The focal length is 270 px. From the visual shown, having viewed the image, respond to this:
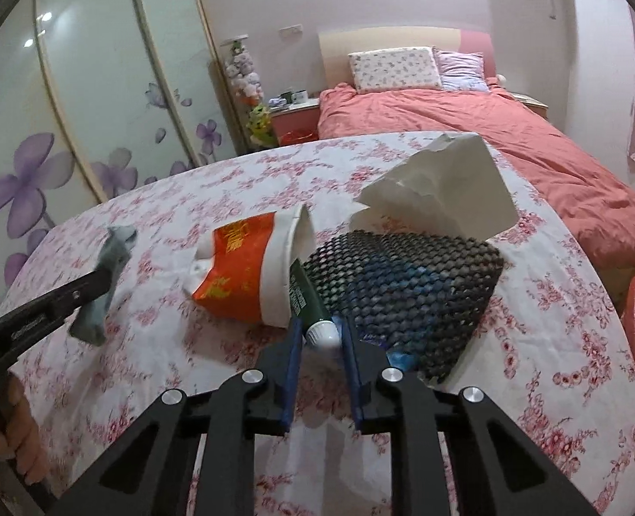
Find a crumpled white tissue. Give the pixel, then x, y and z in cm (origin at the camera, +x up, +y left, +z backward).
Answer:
[445,185], at (5.1, -8.9, -16.7)

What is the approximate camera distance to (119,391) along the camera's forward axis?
0.426 ft

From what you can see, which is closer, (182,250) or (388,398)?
(388,398)

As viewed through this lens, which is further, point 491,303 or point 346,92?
point 346,92

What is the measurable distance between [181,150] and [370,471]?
172.2cm

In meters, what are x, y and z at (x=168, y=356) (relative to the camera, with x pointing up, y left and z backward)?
(-0.064, 0.098, -0.148)

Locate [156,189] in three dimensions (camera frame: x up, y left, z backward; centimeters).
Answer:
(11.3, 26.9, -37.8)

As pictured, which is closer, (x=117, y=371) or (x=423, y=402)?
(x=423, y=402)

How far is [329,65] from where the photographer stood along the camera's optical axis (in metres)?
1.645

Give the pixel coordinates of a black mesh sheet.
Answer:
[410, 289]

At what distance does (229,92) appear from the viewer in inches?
71.33

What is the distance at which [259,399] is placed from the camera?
7.1 centimetres

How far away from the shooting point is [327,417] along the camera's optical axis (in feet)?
0.358

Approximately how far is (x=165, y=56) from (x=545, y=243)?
1.860m

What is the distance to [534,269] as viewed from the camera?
13.8 cm

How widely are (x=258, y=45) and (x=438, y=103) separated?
4.767ft

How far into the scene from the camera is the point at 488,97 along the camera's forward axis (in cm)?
131.2

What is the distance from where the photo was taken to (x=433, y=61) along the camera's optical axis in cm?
142.3

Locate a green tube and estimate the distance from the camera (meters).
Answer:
[307, 300], 0.129 meters

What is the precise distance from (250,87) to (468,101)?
1.561m
